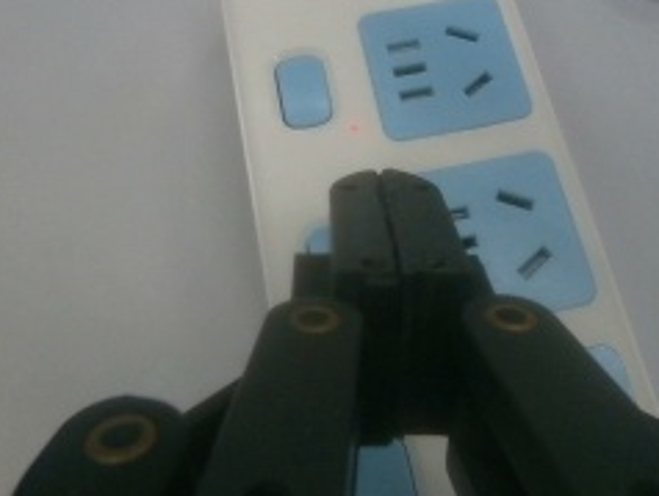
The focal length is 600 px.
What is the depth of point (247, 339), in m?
0.149
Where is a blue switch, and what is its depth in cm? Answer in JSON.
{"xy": [300, 76], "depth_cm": 14.0}
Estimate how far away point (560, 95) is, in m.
0.169
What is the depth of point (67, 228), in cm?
15.9
